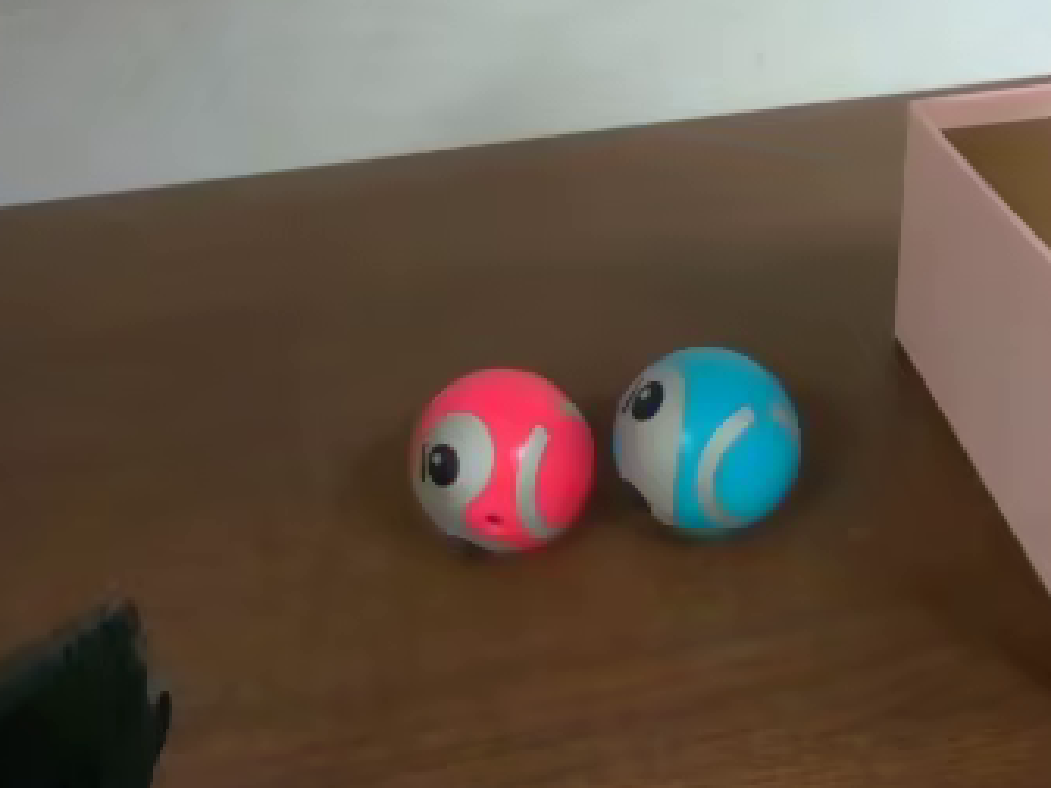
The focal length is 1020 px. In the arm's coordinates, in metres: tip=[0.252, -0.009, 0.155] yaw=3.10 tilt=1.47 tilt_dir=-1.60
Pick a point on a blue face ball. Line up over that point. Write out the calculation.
Blue face ball: pixel (705, 429)
Spot straight below the gripper: below the picture
Gap right in the picture ≈ 0.007 m
Gap up in the picture ≈ 0.172 m
Picture right, in the arm's axes = (cos(yaw), sin(yaw)) = (cos(3.10), sin(3.10)) = (-0.999, 0.042)
Picture up, in the arm's axes = (-sin(yaw), cos(yaw)) = (-0.042, -0.999)
Move = gap right × picture right + gap up × picture up = 0.007 × (-0.999, 0.042) + 0.172 × (-0.042, -0.999) = (-0.014, -0.172) m
New position = tip + move = (0.252, -0.009) + (-0.014, -0.172) = (0.238, -0.181) m
Length of the move = √((-0.014)² + (-0.172)²) = 0.173 m
Already lined up (within 0.02 m)? 0.173 ≥ 0.02, so no
